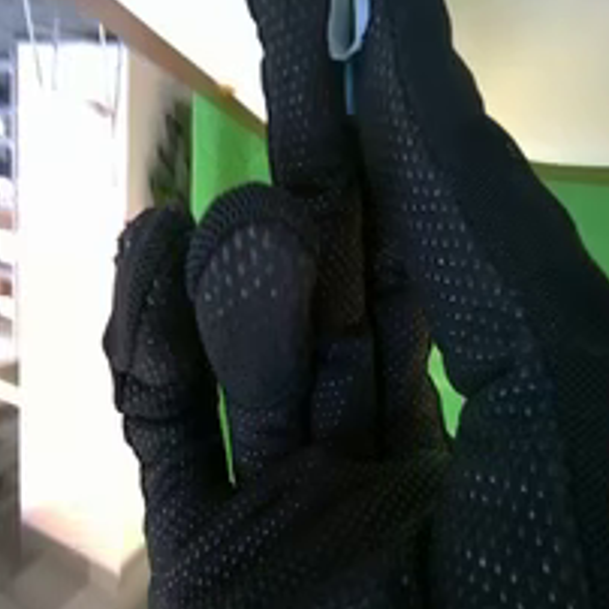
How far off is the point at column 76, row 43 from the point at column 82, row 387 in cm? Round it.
142 cm
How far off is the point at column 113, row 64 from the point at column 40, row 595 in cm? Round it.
221 cm
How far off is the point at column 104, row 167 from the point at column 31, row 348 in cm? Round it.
100 cm
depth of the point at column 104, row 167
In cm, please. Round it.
252 cm
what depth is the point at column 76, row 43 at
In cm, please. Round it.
255 cm
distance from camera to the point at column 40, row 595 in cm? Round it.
252 cm
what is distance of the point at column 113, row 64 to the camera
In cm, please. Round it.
248 cm
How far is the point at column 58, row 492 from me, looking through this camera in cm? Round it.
268 cm
